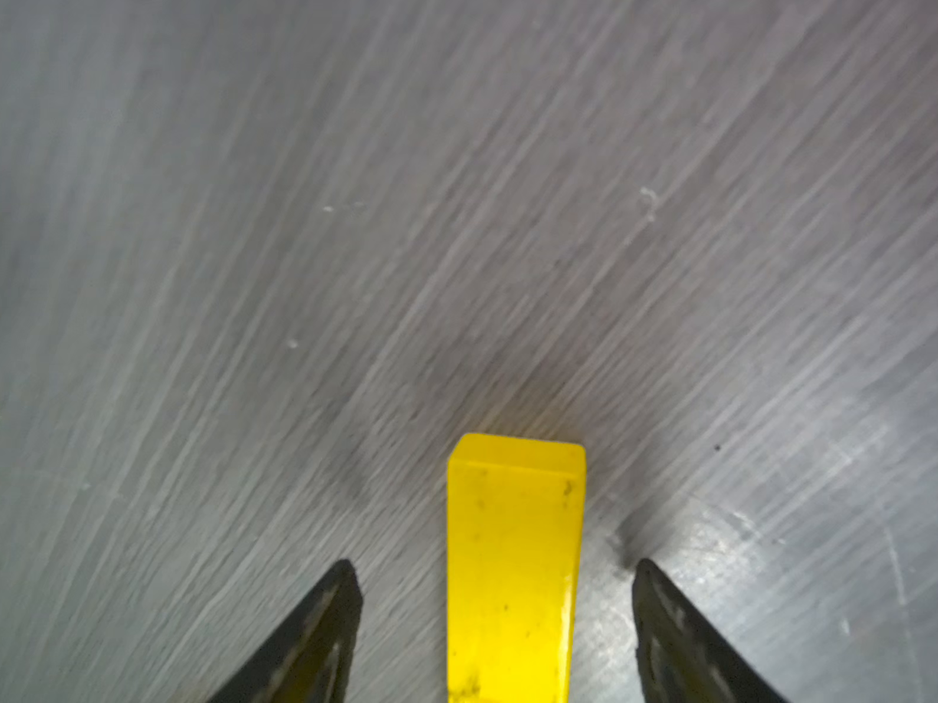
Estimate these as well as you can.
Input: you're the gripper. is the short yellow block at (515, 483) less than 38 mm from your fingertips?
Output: yes
